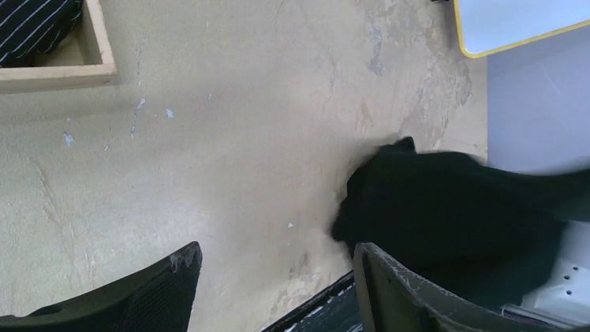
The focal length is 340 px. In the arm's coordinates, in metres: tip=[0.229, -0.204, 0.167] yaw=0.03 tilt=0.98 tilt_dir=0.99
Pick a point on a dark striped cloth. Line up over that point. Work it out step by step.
Dark striped cloth: at (15, 29)
Going straight down, the gripper lands at: (160, 211)
Error right in the image ≈ -0.084 m
Error up in the image ≈ 0.100 m
Image right, in the arm's axes = (cos(yaw), sin(yaw)) = (cos(0.03), sin(0.03)) = (1.000, 0.030)
Image up, in the arm's axes = (-sin(yaw), cos(yaw)) = (-0.030, 1.000)
Move = error right · image right + error up · image up = -0.084 · (1.000, 0.030) + 0.100 · (-0.030, 1.000) = (-0.087, 0.097) m
Target = tip + move = (0.229, -0.204) + (-0.087, 0.097) = (0.142, -0.107) m
Length of the move = √((-0.087)² + 0.097²) = 0.130 m
Lined up already (within 0.02 m)? 0.130 ≥ 0.02, so no
